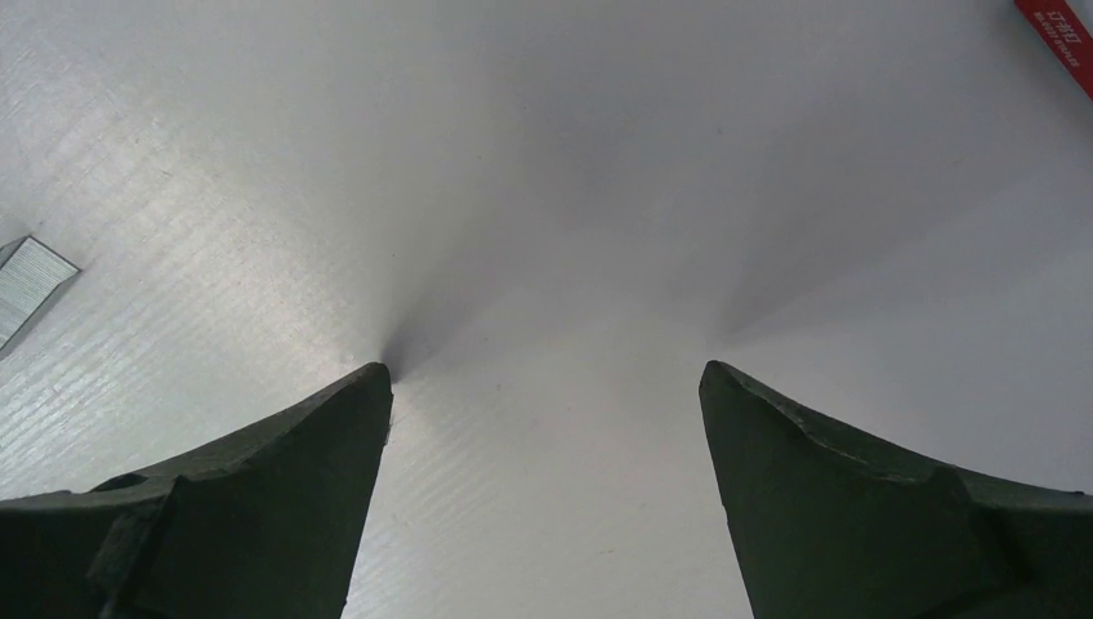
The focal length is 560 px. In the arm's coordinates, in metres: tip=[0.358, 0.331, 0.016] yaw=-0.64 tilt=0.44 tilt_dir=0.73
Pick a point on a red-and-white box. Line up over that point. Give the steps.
Red-and-white box: pixel (1057, 29)
Going straight down, the gripper lands at: (542, 361)
Gap right in the picture ≈ 0.114 m
Gap up in the picture ≈ 0.084 m
Picture right, in the arm's axes = (cos(yaw), sin(yaw)) = (cos(-0.64), sin(-0.64)) = (0.802, -0.597)
Picture up, in the arm's axes = (-sin(yaw), cos(yaw)) = (0.597, 0.802)
Move = gap right × picture right + gap up × picture up = 0.114 × (0.802, -0.597) + 0.084 × (0.597, 0.802) = (0.142, -0.001) m
Goal = tip + move = (0.358, 0.331) + (0.142, -0.001) = (0.500, 0.330) m
Distance to move = √(0.142² + (-0.001)²) = 0.142 m
Lined up already (within 0.02 m)? 0.142 ≥ 0.02, so no
